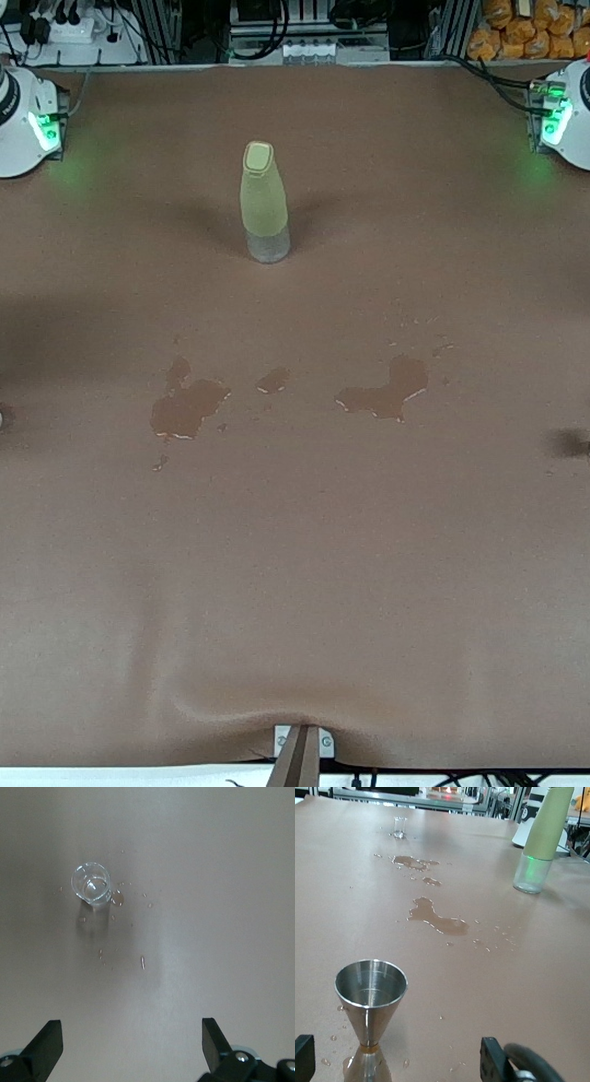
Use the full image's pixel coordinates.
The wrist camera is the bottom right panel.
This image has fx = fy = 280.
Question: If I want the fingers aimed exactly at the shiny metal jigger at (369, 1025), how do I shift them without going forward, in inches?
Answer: 0.8 inches left / 0.3 inches up

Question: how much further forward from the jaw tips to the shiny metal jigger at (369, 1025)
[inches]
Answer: approx. 0.8 inches

